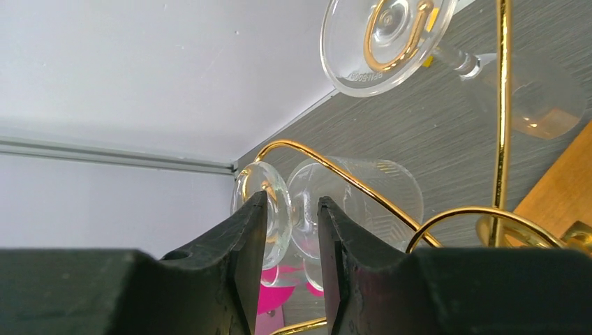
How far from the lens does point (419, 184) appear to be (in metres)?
0.452

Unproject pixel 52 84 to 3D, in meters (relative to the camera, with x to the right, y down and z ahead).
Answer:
(-0.401, -0.138, 0.487)

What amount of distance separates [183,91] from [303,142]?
263mm

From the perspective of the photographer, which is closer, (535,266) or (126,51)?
(535,266)

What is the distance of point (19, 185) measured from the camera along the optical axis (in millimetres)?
609

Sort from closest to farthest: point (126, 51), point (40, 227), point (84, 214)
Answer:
1. point (126, 51)
2. point (40, 227)
3. point (84, 214)

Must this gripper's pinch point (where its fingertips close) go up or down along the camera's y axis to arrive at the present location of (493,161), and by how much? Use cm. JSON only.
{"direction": "up", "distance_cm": 2.5}

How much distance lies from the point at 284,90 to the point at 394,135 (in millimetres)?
238

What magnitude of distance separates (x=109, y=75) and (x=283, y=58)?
28.7 cm

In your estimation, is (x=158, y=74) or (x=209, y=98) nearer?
(x=158, y=74)

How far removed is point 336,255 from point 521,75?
0.411 m

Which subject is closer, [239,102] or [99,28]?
[99,28]

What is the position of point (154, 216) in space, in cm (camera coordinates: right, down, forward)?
(-36.3, 12.1, 76.1)

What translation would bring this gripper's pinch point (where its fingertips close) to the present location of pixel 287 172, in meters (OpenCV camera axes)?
(-0.021, -0.008, 0.545)

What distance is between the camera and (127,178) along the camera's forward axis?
748 millimetres

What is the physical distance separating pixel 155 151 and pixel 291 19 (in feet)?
1.654

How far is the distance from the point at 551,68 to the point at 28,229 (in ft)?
2.947

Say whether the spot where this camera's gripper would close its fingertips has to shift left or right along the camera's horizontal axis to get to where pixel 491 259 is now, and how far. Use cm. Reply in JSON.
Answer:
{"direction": "right", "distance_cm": 2.5}

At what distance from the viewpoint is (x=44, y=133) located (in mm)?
610

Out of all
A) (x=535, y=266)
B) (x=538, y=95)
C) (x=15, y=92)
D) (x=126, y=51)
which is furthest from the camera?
(x=15, y=92)

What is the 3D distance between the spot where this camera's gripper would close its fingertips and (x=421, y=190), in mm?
353

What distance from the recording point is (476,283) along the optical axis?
0.106 feet

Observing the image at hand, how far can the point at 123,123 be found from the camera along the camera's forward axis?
62.2cm

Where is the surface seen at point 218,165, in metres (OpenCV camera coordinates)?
(-0.237, -0.008, 0.898)

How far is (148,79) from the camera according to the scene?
1.685 feet

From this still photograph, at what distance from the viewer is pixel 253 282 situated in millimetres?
101

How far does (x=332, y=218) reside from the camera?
0.357 feet
